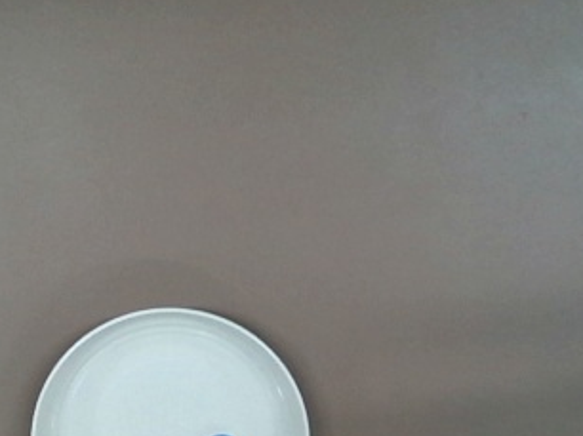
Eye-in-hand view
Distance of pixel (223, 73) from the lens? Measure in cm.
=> Somewhere near 52.7 centimetres.
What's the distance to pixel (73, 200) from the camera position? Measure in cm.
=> I'd estimate 51.4 centimetres.
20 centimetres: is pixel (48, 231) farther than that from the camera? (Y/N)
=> Y.
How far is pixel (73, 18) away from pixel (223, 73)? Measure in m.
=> Roughly 0.110 metres in a straight line.
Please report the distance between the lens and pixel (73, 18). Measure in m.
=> Its depth is about 0.514 metres.
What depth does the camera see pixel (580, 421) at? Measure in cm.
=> Its depth is about 56.1 centimetres.
